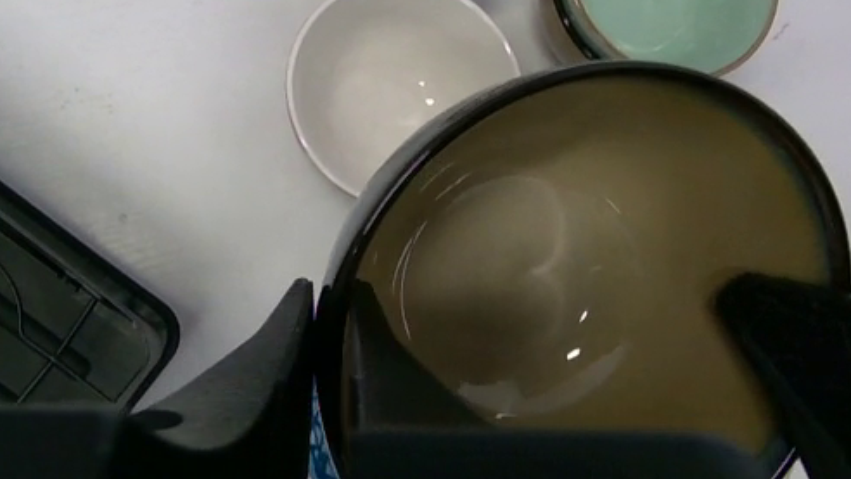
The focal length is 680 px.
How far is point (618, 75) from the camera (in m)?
0.140
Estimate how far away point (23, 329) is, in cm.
30.4
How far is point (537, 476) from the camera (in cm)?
3.2
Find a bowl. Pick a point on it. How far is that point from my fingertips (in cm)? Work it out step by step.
Where the fingertips would meet: pixel (333, 294), depth: about 14.9 cm
Bowl: pixel (395, 49), depth: about 36.0 cm
Ahead = object depth - fingertip depth = 36.0 - 14.9 = 21.1 cm
Right of the fingertips: about 2.4 cm
Down from the fingertips: about -10.5 cm
Straight-line distance = sqrt(ahead^2 + right^2 + down^2) = sqrt(21.1^2 + 2.4^2 + (-10.5)^2) = 23.7 cm
